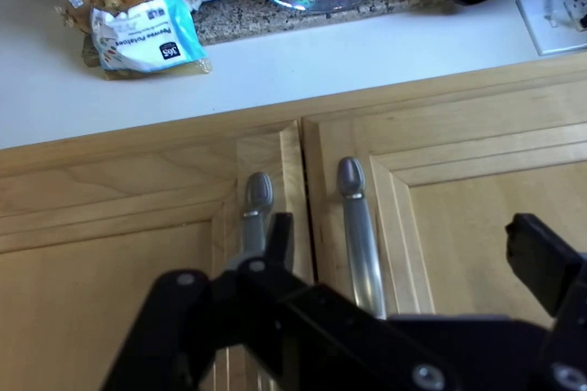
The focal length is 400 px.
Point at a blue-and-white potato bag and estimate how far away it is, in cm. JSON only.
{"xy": [145, 39], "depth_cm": 63.4}
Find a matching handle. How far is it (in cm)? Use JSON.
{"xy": [364, 264], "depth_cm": 19.0}
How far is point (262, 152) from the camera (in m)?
0.242
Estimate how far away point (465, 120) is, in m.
0.239
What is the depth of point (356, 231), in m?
0.195
